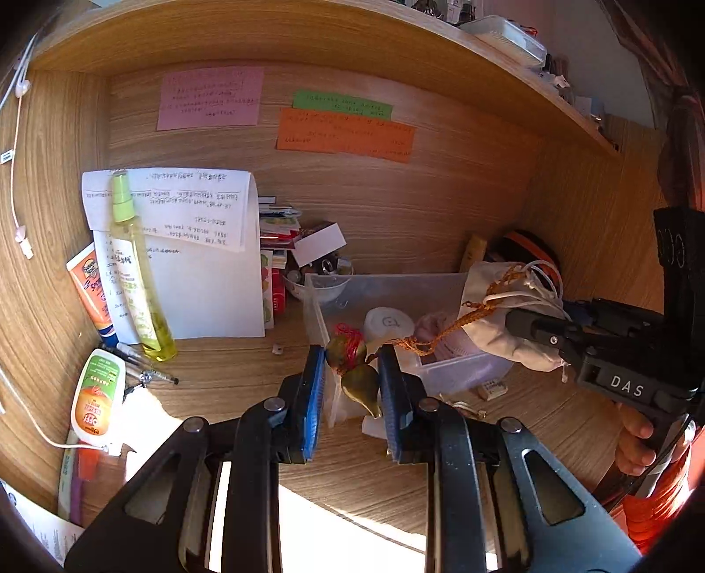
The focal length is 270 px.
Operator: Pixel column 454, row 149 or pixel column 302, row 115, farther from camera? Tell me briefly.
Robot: Pixel column 454, row 149, I'd say.
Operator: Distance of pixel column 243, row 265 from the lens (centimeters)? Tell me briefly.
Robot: Looks like 26.9 cm.
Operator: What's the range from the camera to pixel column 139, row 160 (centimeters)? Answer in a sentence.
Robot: Its depth is about 26.0 cm.
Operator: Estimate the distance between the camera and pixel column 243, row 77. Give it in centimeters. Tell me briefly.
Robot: 25.3 cm or so.
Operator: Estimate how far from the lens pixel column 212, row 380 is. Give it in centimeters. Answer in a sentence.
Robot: Pixel column 212, row 380 sits about 25.6 cm away.
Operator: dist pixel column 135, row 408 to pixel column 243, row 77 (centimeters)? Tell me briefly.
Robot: approx 41.4 cm
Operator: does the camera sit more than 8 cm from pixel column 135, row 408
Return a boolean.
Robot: true
